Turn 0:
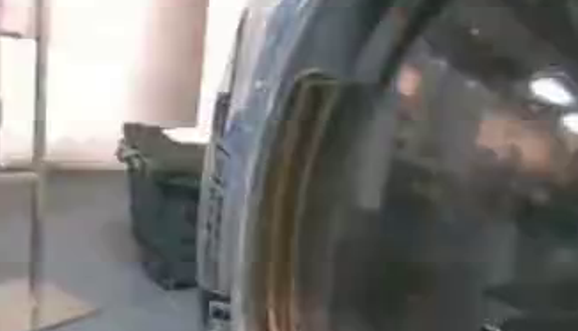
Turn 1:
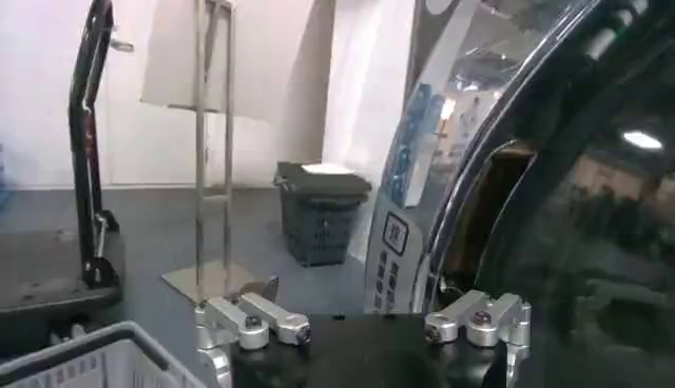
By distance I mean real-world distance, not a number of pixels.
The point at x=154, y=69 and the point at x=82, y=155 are 46.7 cm apart.
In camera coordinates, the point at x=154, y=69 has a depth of 109.2 cm.
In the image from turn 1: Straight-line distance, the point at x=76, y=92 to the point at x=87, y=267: 39.1 cm.
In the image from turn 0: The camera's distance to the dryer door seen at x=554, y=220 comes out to 23.6 cm.
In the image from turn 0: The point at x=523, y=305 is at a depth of 24.0 cm.
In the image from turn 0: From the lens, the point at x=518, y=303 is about 24.0 cm away.
